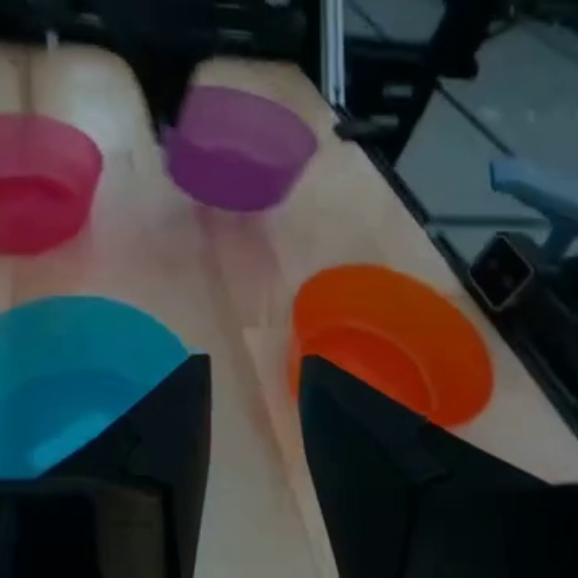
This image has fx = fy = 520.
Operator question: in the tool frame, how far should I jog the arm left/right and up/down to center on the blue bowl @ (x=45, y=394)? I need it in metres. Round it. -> Go 0.10 metres to the left and 0.09 metres down.
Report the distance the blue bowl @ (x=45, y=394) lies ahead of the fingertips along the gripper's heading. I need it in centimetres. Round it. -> Close to 14 centimetres.
